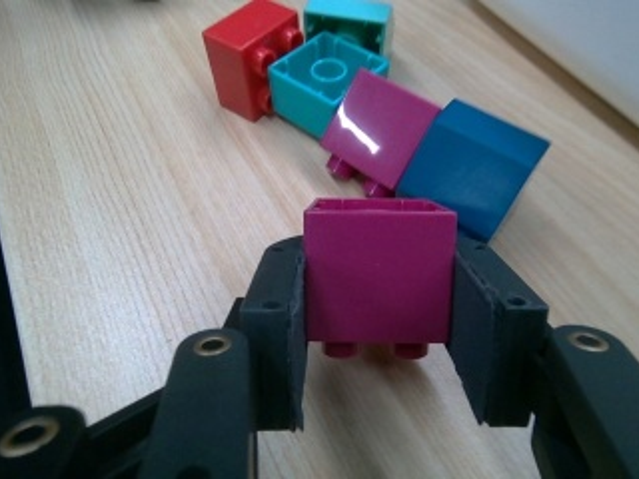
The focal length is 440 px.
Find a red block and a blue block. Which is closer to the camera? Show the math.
Red block: at (256, 34), depth ~ 15.0 cm
Blue block: at (476, 158), depth ~ 12.1 cm
Comparison: 12.1 < 15.0
Closer to the camera: blue block
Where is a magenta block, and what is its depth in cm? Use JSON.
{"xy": [382, 120], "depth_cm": 13.6}
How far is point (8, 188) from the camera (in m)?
0.15
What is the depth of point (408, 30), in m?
0.21
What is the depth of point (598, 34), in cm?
15.8
